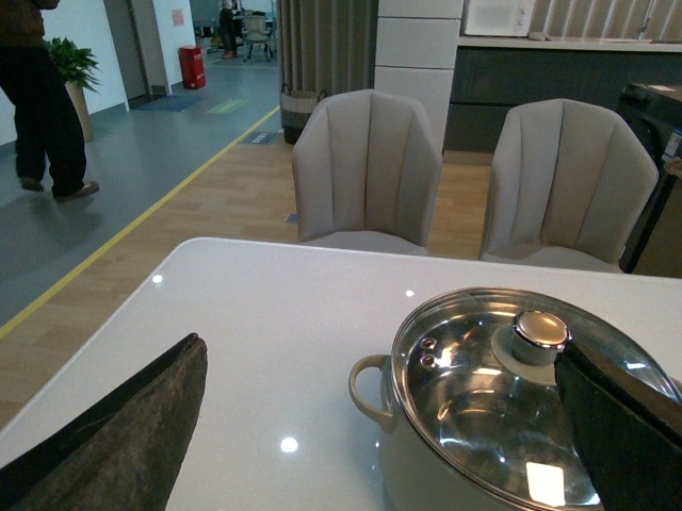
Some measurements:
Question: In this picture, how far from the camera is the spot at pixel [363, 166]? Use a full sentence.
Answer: The image puts the spot at pixel [363, 166] at a depth of 1459 millimeters.

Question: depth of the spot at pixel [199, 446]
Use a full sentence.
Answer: The spot at pixel [199, 446] lies at roughly 467 millimeters from the camera.

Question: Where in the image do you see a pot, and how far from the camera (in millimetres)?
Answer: [426, 467], 318 millimeters

